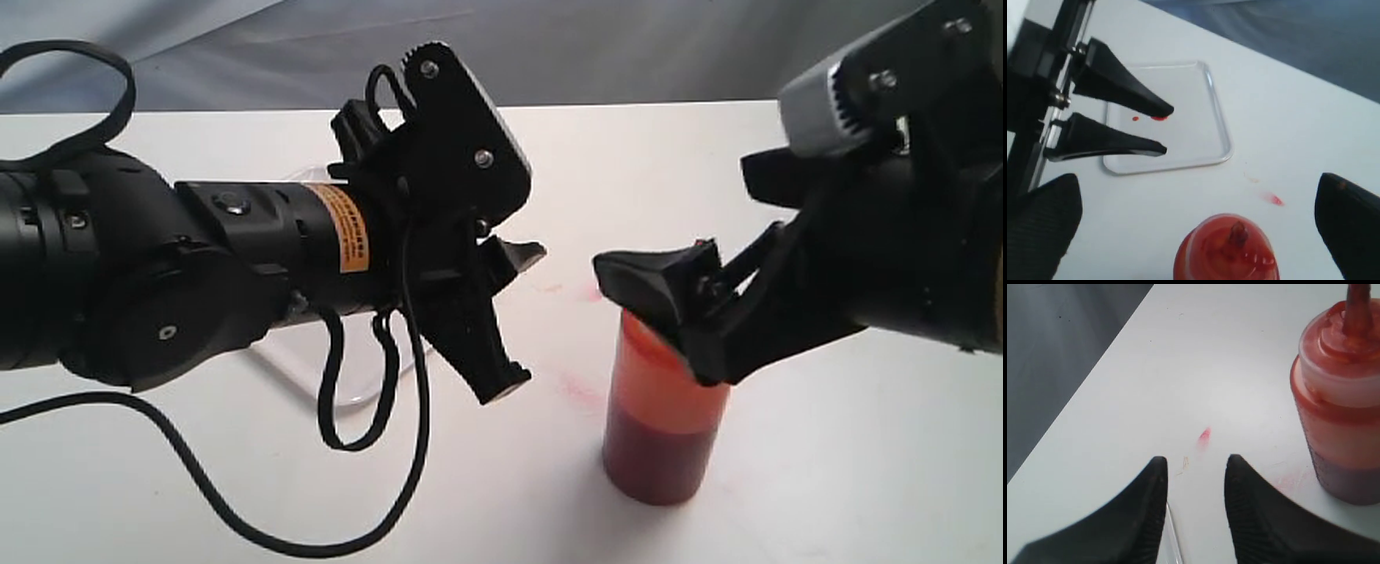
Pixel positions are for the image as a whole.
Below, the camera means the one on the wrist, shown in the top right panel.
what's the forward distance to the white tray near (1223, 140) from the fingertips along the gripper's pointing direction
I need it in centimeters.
Close to 34.5 centimeters.
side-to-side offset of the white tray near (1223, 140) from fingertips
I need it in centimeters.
Best guess: 5.3 centimeters to the right.
